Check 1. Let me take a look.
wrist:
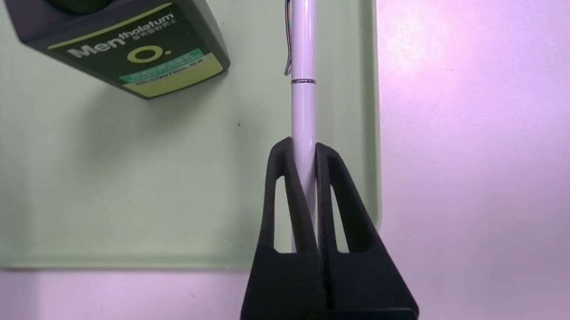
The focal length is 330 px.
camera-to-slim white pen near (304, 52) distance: 11.9 centimeters.
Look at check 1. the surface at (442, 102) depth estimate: 21.0 centimeters.
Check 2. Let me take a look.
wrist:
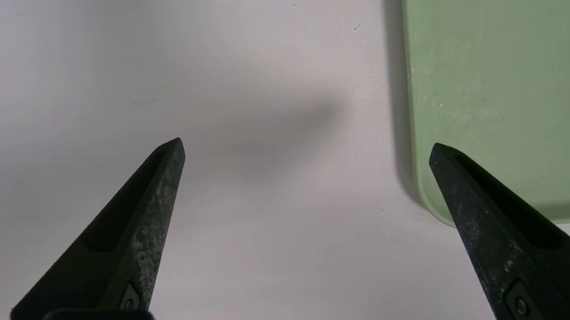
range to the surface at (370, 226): 20.0 centimeters.
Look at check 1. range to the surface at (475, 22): 21.1 centimeters.
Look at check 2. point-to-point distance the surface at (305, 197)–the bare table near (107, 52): 14.6 centimeters.
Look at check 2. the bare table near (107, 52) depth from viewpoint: 19.3 centimeters.
